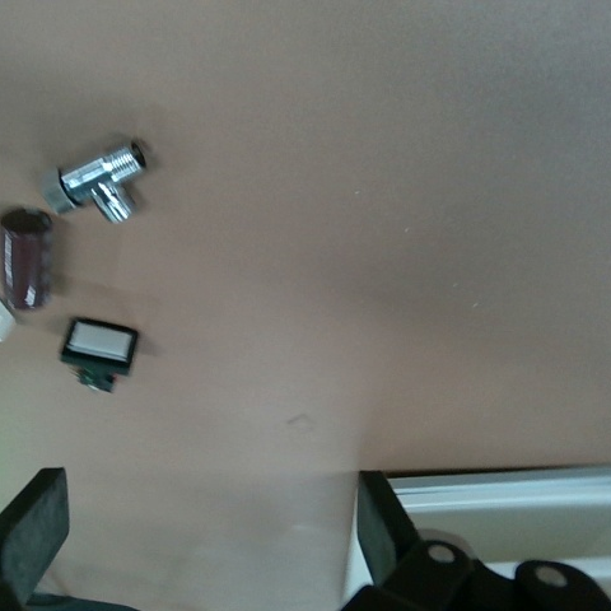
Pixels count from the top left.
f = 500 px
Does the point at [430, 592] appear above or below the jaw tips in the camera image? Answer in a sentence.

In the camera image, the point at [430, 592] is below the jaw tips.

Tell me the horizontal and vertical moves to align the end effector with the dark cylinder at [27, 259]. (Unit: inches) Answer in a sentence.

4.7 inches to the left and 3.2 inches up should do it.

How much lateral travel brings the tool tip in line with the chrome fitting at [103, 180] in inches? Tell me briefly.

For the chrome fitting at [103, 180]: 2.6 inches to the left.

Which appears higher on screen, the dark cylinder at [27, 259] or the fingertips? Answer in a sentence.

The dark cylinder at [27, 259] is higher in the photo.

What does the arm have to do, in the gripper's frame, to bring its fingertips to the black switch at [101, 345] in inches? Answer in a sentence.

Go 3.5 inches to the left, 0.9 inches up and 7.1 inches forward.

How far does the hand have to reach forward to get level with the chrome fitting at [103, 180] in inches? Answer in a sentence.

It's 4.4 inches.

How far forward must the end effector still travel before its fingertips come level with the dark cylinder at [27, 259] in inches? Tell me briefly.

5.3 inches.

